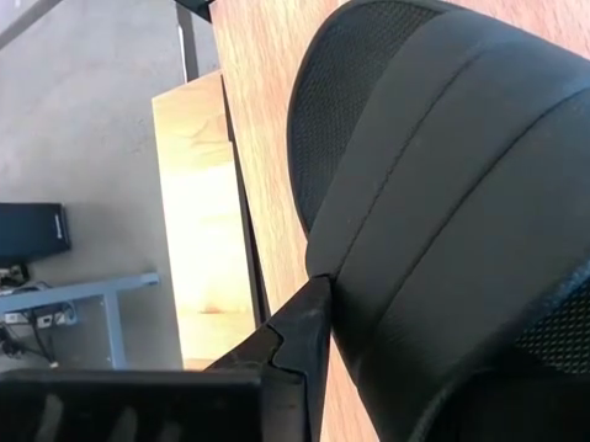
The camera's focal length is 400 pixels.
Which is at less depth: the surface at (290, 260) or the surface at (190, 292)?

surface at (290, 260)

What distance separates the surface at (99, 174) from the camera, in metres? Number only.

1.689

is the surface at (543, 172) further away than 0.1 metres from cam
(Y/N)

N

